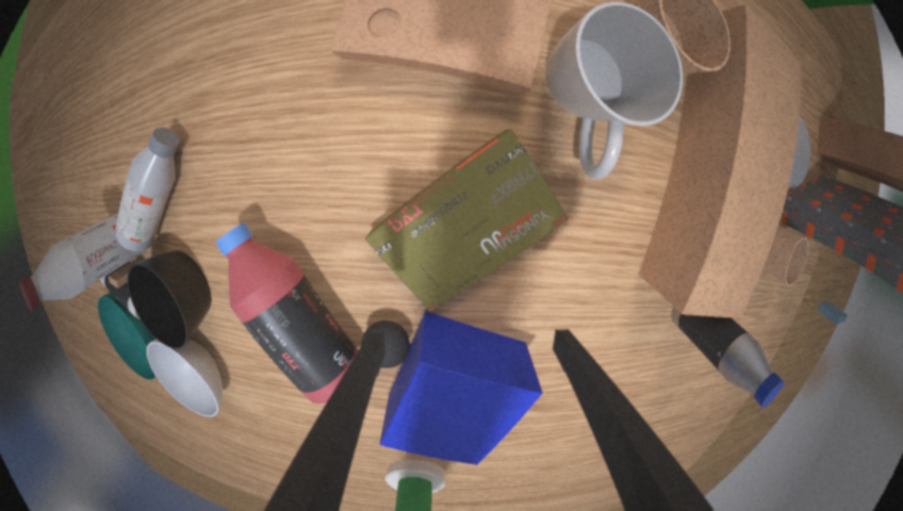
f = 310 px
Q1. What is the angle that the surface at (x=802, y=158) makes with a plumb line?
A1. Approximately 90°

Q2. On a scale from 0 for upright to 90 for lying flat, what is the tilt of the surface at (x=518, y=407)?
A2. Approximately 90°

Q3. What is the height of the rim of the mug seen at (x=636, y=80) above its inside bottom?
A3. Approximately 68 mm

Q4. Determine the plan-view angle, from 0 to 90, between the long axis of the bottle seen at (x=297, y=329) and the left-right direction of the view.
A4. Approximately 64°

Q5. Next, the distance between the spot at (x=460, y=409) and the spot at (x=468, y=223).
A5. Approximately 146 mm

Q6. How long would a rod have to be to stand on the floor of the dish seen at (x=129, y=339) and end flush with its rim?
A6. Approximately 37 mm

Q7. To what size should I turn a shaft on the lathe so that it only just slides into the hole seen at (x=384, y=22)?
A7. Approximately 22 mm

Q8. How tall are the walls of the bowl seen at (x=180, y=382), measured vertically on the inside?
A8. Approximately 48 mm

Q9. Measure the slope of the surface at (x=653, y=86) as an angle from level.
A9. Approximately 87°

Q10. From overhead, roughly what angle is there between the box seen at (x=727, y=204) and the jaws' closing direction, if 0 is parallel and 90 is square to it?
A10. Approximately 80°

